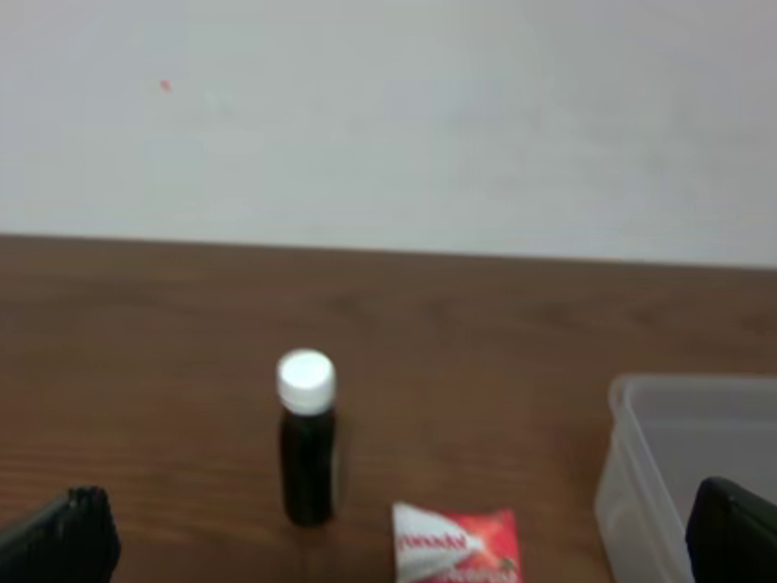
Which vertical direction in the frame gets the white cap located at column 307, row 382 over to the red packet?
down
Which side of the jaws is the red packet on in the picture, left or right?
right
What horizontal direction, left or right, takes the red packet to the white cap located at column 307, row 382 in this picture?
left
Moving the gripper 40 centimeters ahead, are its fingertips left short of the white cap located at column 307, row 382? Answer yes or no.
no
